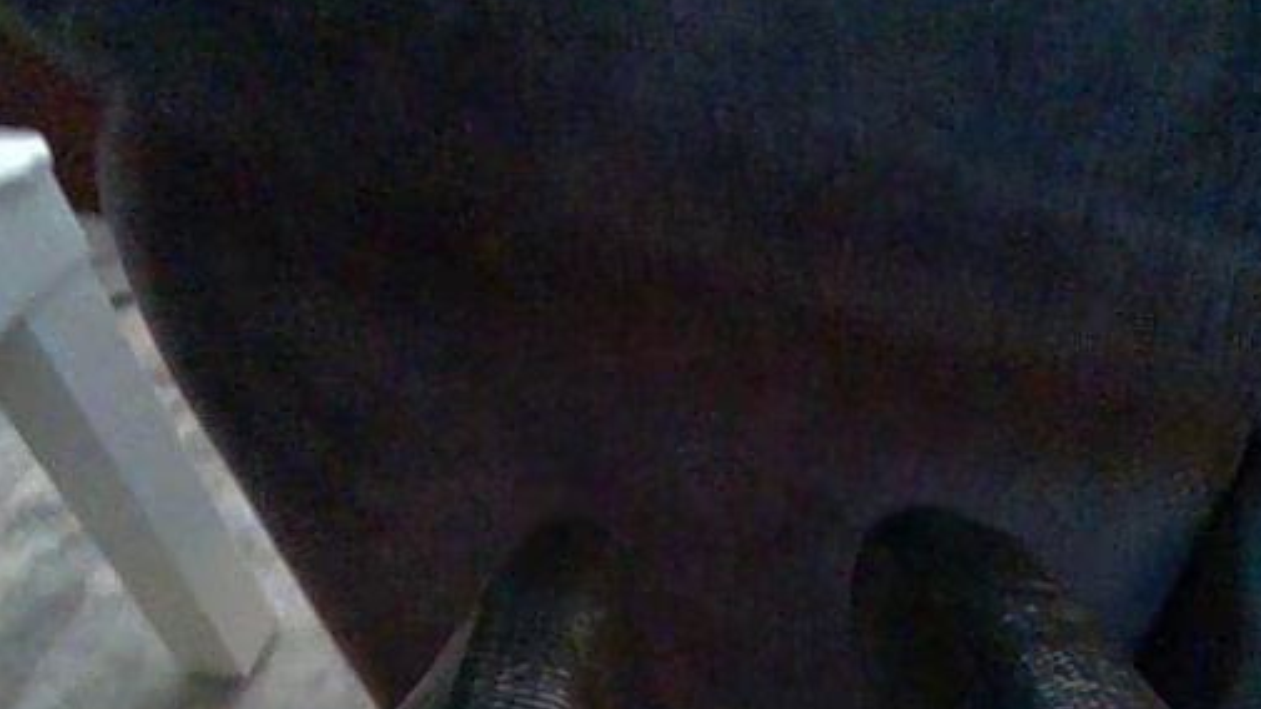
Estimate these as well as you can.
<question>What's the grasp width for the white table leg at column 66, row 378?</question>
<answer>0.067 m</answer>
<question>Depth of the white table leg at column 66, row 378 from the viewer?</question>
<answer>0.483 m</answer>
